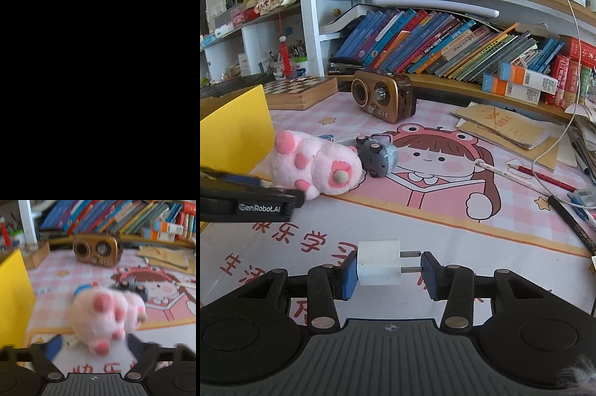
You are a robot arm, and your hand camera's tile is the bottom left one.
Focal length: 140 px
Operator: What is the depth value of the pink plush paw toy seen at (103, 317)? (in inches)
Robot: Maybe 5.7 in.
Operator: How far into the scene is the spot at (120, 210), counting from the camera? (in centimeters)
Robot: 46.6 cm, roughly.
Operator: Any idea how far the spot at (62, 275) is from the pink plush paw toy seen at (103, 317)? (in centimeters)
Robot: 23.9 cm
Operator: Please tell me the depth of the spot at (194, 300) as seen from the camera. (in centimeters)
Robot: About 26.1 cm from the camera.
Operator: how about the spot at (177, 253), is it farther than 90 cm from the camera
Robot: no
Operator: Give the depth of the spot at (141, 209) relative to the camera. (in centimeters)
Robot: Roughly 46.0 cm.
